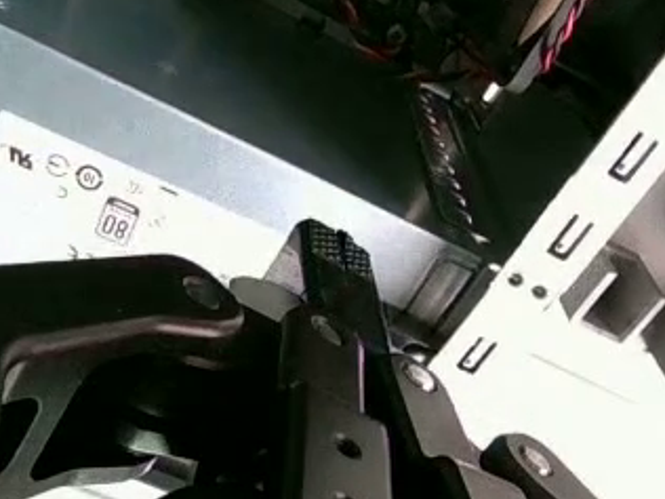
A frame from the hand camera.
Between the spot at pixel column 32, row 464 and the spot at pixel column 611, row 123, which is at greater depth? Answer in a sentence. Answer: The spot at pixel column 611, row 123 is more distant.
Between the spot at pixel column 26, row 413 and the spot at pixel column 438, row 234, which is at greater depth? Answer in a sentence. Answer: The spot at pixel column 438, row 234 is more distant.
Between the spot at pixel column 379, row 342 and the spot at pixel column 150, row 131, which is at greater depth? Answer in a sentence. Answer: The spot at pixel column 150, row 131 is more distant.
